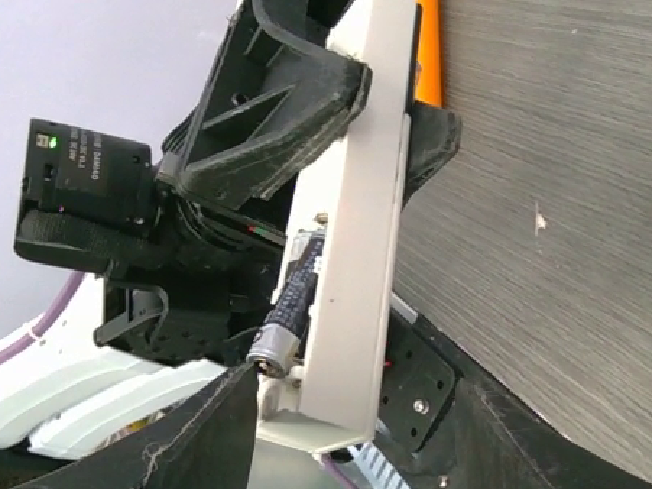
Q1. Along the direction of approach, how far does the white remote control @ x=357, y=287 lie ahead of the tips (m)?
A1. 0.023m

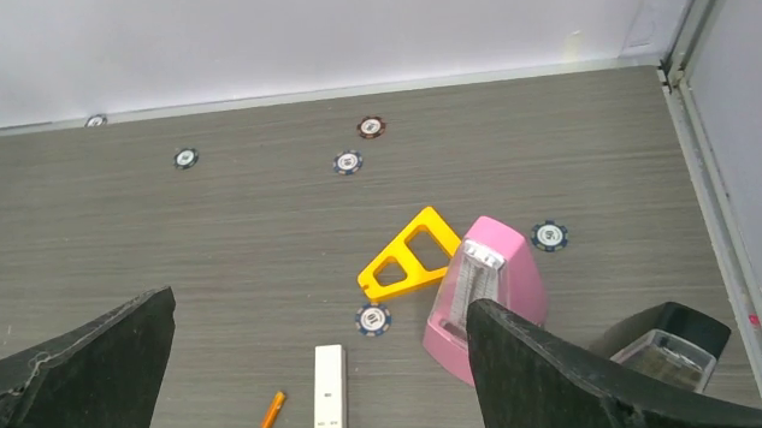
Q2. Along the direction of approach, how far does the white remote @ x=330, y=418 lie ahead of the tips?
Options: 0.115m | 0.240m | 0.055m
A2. 0.115m

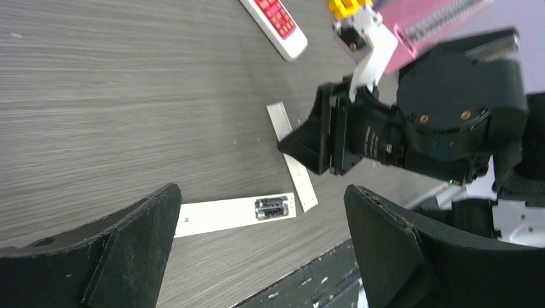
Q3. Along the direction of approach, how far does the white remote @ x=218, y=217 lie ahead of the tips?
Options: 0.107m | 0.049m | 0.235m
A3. 0.049m

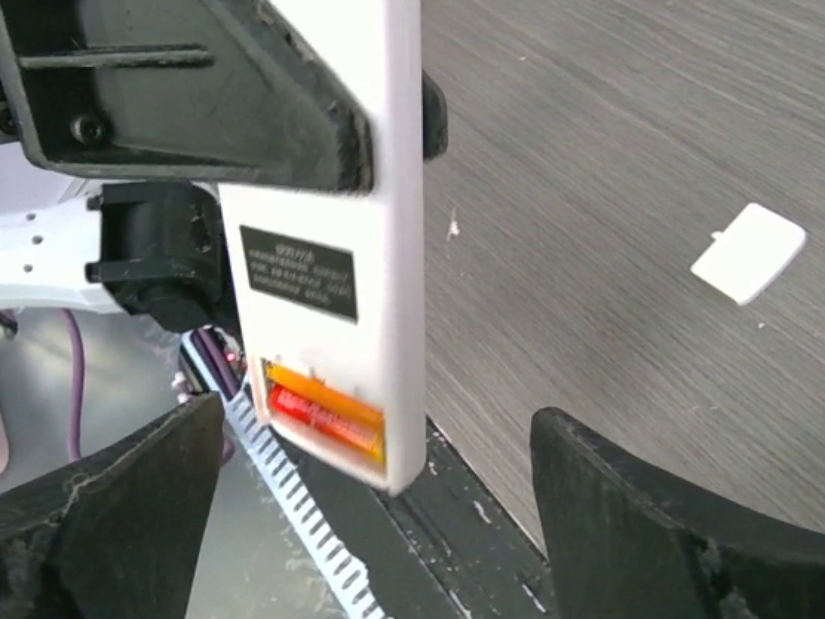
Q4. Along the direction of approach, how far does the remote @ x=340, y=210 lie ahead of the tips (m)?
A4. 0.022m

